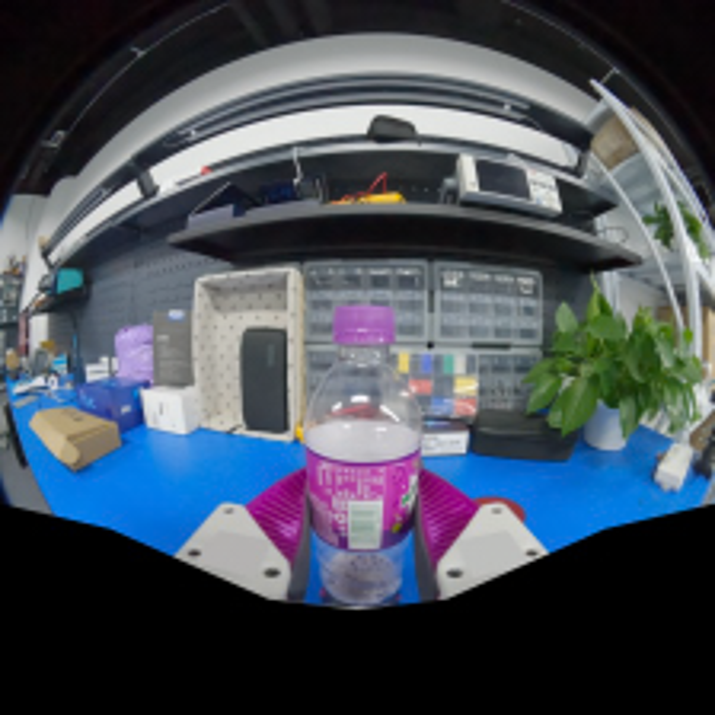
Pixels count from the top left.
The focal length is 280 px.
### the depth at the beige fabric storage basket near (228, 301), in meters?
0.611

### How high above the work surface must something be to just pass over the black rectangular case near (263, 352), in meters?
0.214

